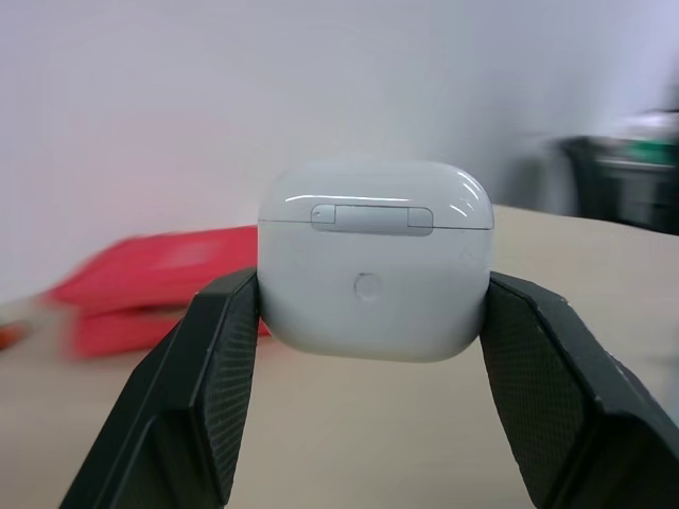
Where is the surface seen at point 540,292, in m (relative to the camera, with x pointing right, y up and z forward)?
(0.039, -0.007, 0.080)

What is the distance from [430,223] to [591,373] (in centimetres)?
4.1

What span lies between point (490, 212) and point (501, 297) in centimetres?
1.8

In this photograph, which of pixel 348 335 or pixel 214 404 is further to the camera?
pixel 348 335

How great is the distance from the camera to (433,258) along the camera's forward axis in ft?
0.288

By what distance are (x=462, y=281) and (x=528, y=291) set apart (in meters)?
0.013

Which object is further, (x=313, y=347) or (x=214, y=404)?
(x=313, y=347)

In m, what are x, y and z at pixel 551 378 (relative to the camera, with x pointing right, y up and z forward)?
(0.033, -0.019, 0.064)

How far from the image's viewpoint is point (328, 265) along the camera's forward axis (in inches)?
3.58

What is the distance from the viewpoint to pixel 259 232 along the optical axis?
0.094 meters

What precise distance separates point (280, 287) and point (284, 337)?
1.2cm

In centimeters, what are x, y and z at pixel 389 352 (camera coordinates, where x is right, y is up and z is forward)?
(1.1, -2.1, 9.1)

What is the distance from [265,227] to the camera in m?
0.093

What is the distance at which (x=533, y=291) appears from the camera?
0.081 m

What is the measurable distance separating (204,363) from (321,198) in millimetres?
44

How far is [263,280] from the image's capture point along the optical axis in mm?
95

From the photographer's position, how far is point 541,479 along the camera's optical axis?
0.067 metres

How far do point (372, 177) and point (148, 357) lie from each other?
0.057 meters

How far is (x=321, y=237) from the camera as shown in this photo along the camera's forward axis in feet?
0.297

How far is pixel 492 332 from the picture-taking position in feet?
0.299
